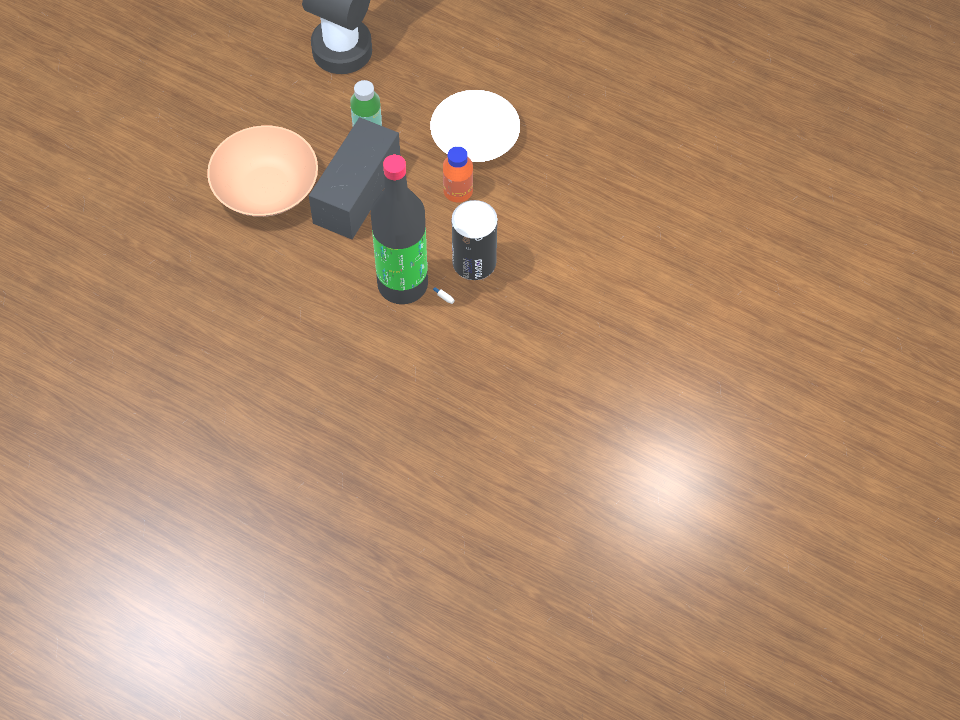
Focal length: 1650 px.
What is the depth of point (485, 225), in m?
2.369
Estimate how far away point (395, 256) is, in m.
2.332
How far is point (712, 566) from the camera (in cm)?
224.5
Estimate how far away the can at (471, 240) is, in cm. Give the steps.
Actual span ≈ 6.4 cm
Edge pixels: (452, 240), (496, 240)
Span in the image = 496 - 452 = 44 px
Distance = focal length × actual span / span in the image = 1650 × 6.4 / 44 = 240.0 cm
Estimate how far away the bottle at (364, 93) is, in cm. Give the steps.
Actual span ≈ 5.9 cm
Edge pixels: (363, 80), (366, 119)
Span in the image = √((366 - 363)² + (119 - 80)²) = 39 px
Distance = focal length × actual span / span in the image = 1650 × 5.9 / 39 = 249.6 cm
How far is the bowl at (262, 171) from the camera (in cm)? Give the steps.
Actual span ≈ 16.8 cm
Edge pixels: (207, 171), (317, 171)
Span in the image = 317 - 207 = 110 px
Distance = focal length × actual span / span in the image = 1650 × 16.8 / 110 = 252.0 cm
